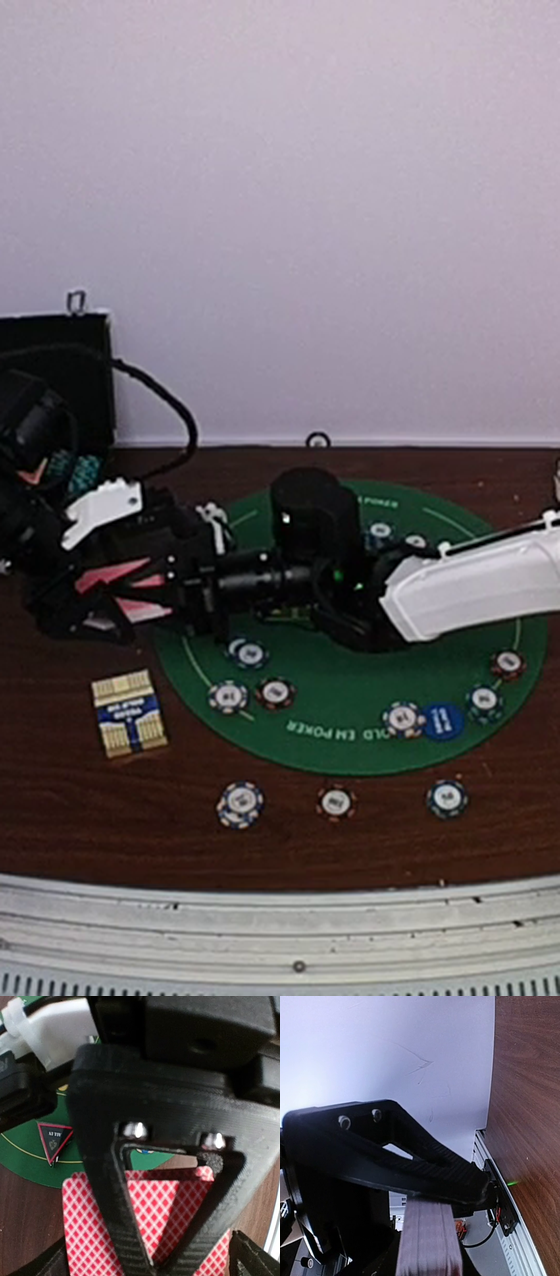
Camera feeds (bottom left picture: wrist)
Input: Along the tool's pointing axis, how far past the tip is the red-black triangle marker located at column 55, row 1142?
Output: 6.1 inches.
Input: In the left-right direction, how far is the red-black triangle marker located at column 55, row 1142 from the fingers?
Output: 5.3 inches to the left.
